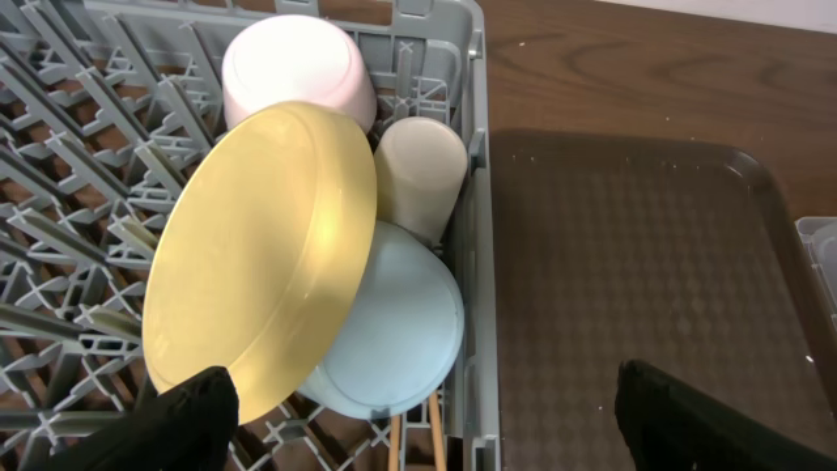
Prompt: Teleop check — nudging the hand 20 cm forward, would it still be short of the yellow plate at (262,255)?
Response: No

Prompt: Would you need to slide right to line up with the yellow plate at (262,255)?
Response: No

